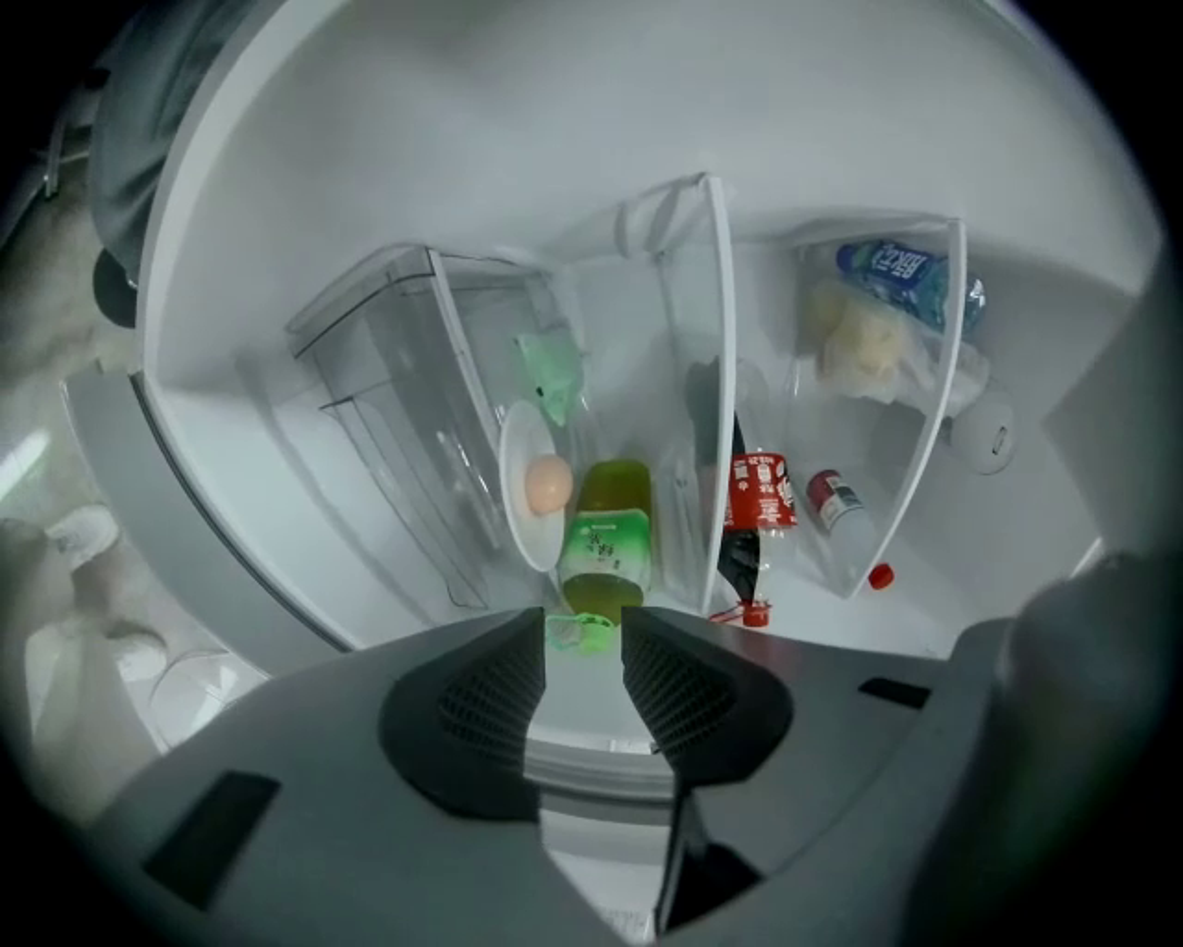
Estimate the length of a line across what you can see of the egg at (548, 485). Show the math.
Physical size ≈ 5.1 cm
Edges: (548, 455), (548, 515)
Size in pixels = 515 − 455 = 60 px
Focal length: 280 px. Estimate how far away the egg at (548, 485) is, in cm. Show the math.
Distance from the camera = focal length × physical size / size in pixels = 280 × 5.1 / 60 = 23.8 cm
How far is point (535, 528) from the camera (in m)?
0.239
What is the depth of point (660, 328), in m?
0.396
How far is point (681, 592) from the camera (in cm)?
35.3
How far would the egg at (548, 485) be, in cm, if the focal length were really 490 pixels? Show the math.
Distance from the camera = focal length × physical size / size in pixels = 490 × 5.1 / 60 = 41.6 cm
